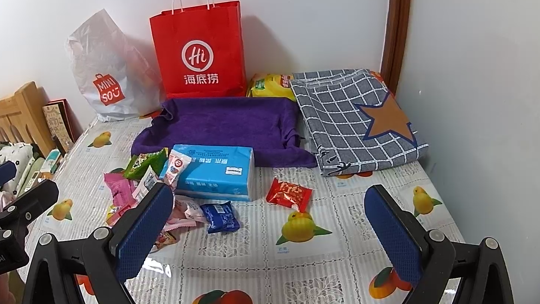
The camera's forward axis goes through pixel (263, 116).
Relative to the camera, where is the star? Axes are x right, y down, z forward; units are centimetres.
(28.9, -0.9, 50.9)
